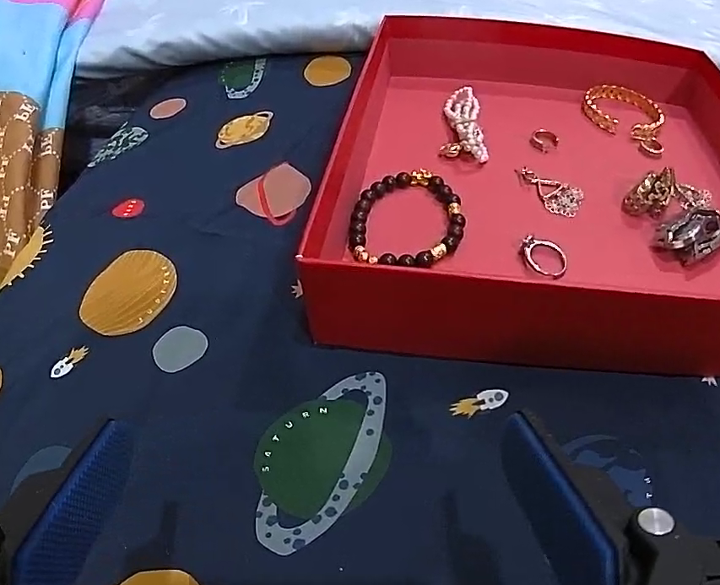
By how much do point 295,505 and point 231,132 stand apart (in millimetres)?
246

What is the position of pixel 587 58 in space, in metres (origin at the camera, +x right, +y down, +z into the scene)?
(0.162, -0.160, 0.312)

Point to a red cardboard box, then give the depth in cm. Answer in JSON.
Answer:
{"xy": [580, 327], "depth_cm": 17.0}

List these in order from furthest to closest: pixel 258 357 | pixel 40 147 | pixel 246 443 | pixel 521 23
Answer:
pixel 40 147 → pixel 521 23 → pixel 258 357 → pixel 246 443

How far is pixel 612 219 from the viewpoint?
0.247 meters

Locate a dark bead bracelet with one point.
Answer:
(406, 229)

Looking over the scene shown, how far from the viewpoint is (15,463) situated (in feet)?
0.569

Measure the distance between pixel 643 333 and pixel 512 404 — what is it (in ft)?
0.181

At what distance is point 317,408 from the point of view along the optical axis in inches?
7.43

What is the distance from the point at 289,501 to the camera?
16.7 centimetres

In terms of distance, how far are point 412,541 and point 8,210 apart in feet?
1.058

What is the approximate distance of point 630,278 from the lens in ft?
0.723

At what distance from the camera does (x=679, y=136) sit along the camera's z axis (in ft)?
0.964

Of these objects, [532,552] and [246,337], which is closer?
[532,552]

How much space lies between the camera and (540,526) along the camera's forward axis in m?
0.089

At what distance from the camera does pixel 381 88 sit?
31.4 cm

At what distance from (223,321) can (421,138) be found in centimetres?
16.2

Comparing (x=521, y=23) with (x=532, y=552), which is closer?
(x=532, y=552)

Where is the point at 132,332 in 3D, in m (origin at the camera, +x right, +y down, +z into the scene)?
(-0.102, 0.019, 0.218)
